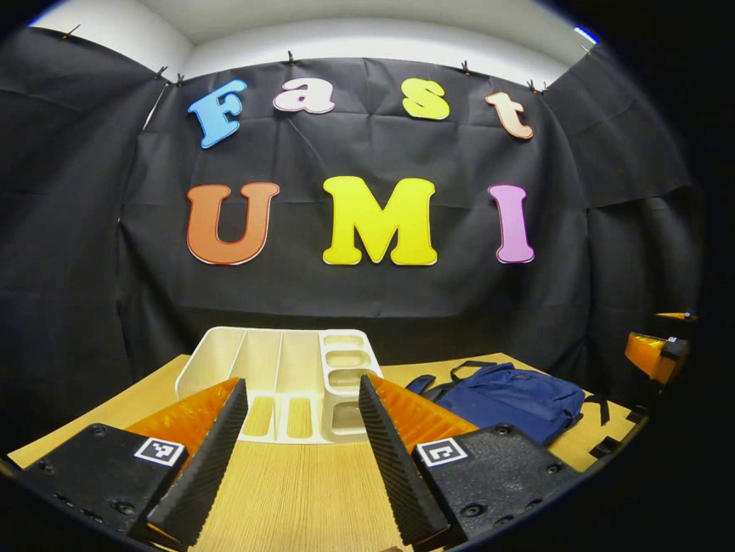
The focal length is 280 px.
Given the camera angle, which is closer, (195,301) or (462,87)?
(195,301)

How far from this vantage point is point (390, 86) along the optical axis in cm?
80.5

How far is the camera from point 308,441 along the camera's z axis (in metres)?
0.38

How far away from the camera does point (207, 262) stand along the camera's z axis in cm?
72.5

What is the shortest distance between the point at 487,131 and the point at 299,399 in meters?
1.16

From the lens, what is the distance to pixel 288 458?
1.072 feet

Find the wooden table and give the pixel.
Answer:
(296, 495)

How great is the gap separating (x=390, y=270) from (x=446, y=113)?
716 mm

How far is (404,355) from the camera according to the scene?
80.7cm

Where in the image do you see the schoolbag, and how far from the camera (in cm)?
(511,393), 43.7 cm

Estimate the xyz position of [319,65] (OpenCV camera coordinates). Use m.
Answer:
(-0.130, -1.000, 0.782)

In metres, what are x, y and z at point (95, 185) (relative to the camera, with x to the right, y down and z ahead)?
(-0.870, -0.344, 0.486)

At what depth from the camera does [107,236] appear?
0.57 metres

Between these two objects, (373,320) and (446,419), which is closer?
(446,419)

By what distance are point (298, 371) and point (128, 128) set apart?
3.761 feet

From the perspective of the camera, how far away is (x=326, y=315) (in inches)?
30.35

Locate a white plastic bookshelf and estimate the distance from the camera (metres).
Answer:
[278,375], 0.536 metres

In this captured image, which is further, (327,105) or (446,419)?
(327,105)

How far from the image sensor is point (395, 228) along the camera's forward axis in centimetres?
80.7

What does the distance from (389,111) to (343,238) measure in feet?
1.86
